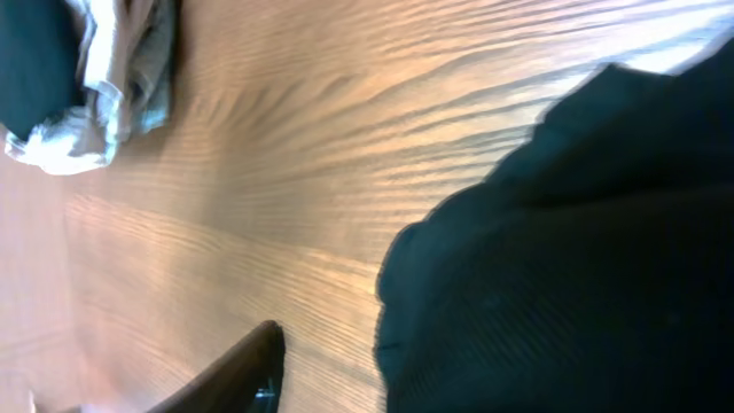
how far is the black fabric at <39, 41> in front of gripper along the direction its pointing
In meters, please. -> 0.213
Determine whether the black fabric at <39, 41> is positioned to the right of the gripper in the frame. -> No.
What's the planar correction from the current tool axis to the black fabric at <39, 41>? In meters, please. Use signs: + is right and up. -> -0.232, 0.068
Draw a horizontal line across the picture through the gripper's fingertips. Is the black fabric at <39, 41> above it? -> Yes.
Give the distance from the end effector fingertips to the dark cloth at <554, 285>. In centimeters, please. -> 4.8
